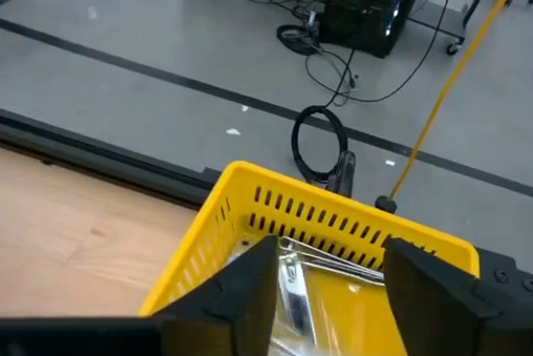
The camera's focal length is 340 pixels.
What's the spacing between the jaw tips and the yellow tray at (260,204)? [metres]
Estimated at 0.095 m.
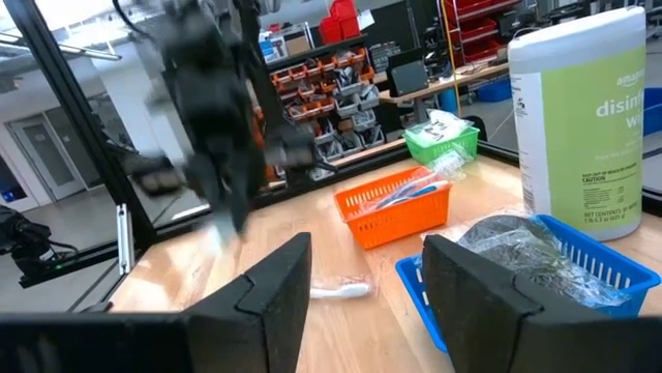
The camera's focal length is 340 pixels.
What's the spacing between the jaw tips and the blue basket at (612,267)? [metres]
Estimated at 0.240 m.
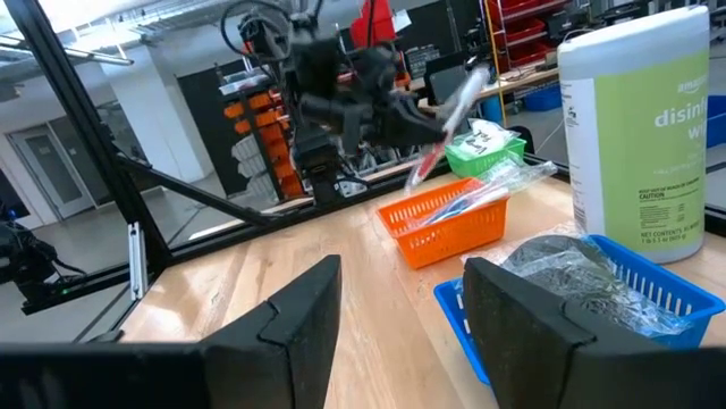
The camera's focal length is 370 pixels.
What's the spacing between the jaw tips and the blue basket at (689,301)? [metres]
Estimated at 0.233 m.
